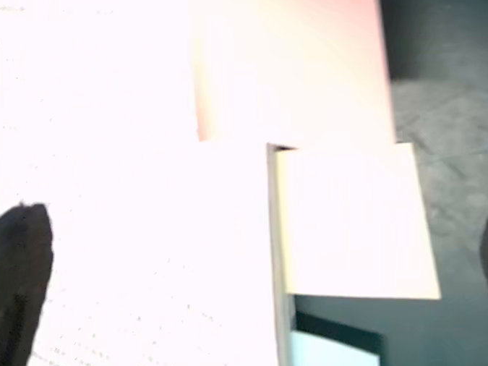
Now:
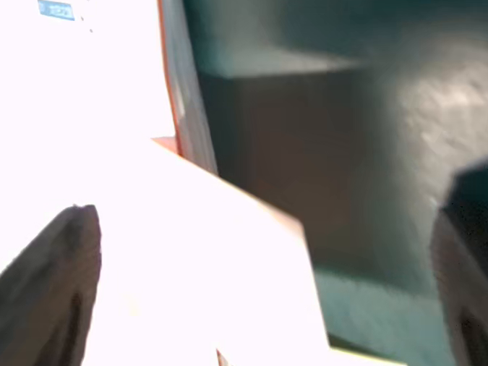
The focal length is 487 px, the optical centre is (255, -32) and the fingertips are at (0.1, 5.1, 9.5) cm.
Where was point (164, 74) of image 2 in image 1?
out of view
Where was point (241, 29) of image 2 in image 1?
out of view
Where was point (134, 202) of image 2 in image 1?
[210, 36]
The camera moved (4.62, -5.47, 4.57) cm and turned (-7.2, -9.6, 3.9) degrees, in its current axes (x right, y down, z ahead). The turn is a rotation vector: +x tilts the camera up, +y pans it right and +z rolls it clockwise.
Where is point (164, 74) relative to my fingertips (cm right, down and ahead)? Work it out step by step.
Match in image 1: out of view, so can't triangulate
Estimated depth ≈ 12.4 cm
Right of the camera ≈ -2.3 cm
Down from the camera ≈ 2.5 cm
Offset = (right, down, depth) - fingertips = (-2.3, 2.5, 12.4) - (0.1, 5.1, 9.5) = (-2.4, -2.6, 2.9) cm
Would the fingertips close on that exact spot? no
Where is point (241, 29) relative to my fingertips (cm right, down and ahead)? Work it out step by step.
Match in image 1: out of view, so can't triangulate
Estimated depth ≈ 11.3 cm
Right of the camera = (x - centre x) × depth / focal length = (241 - 255) × 11.3 / 487 = -0.3 cm
Down from the camera = (y - centre y) × depth / focal length = (29 - (-32)) × 11.3 / 487 = 1.4 cm
Offset = (right, down, depth) - fingertips = (-0.3, 1.4, 11.3) - (0.1, 5.1, 9.5) = (-0.4, -3.7, 1.8) cm
Would the fingertips close on that exact spot? no
